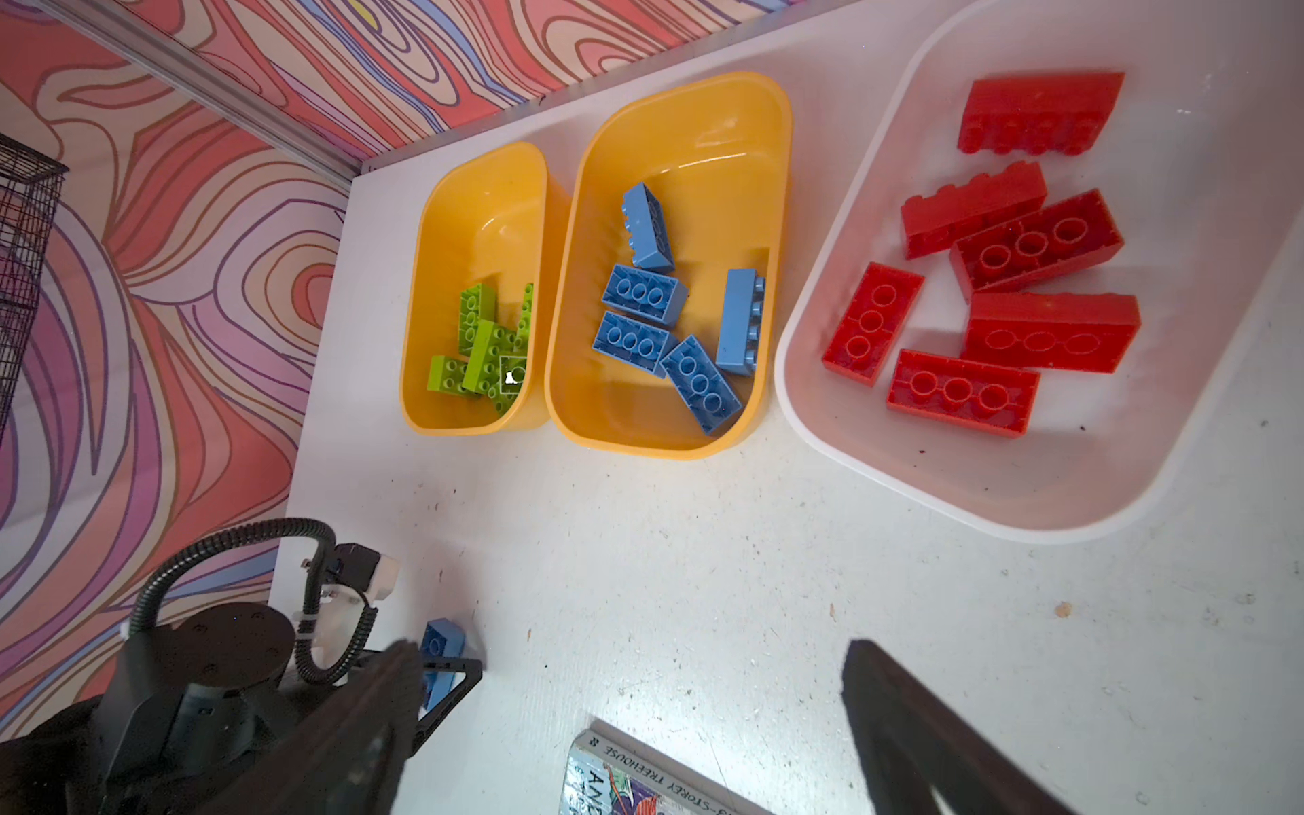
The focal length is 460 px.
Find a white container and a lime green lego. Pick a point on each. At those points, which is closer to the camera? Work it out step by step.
White container: pixel (1070, 473), depth ≈ 23.7 cm
Lime green lego: pixel (496, 341), depth ≈ 43.0 cm
Depths: 23.7 < 43.0
Answer: white container
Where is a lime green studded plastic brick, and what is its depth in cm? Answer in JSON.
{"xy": [477, 298], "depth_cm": 46.5}
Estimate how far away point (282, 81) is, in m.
0.576
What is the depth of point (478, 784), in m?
0.393
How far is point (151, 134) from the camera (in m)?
0.541
